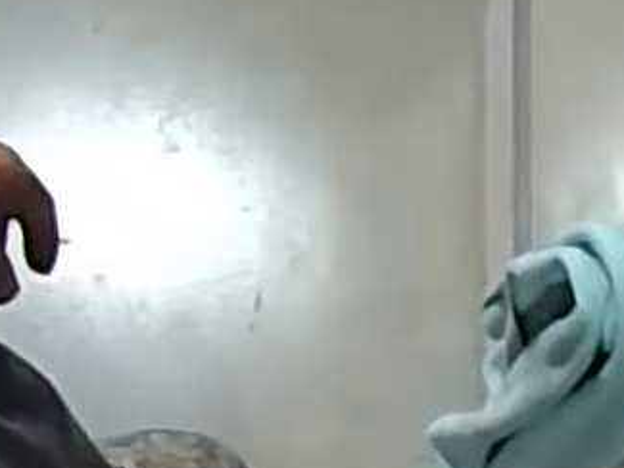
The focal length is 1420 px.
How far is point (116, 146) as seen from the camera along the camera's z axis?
59.70 inches

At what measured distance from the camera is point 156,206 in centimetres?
149.0

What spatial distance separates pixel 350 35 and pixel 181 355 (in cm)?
37.3

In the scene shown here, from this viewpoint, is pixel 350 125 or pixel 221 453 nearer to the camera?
pixel 221 453

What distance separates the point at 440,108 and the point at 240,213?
23.4 centimetres

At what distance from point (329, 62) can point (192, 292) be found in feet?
0.92

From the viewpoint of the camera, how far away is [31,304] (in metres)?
1.44

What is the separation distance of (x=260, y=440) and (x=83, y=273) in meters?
0.25

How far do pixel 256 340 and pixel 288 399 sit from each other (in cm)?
7.0

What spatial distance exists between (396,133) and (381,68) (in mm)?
73

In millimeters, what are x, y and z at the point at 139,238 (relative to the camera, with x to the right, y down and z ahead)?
(-179, 5, 1478)

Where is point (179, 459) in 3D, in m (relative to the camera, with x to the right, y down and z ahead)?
(-0.127, 0.217, 1.364)

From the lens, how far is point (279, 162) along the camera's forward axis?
151.8 cm

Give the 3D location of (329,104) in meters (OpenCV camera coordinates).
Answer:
(0.018, -0.138, 1.523)

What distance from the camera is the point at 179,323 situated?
1458mm

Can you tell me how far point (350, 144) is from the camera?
1.53 metres

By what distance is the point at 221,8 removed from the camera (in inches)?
60.34

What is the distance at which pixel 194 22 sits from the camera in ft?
5.10

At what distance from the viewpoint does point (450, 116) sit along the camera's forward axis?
1.48 metres
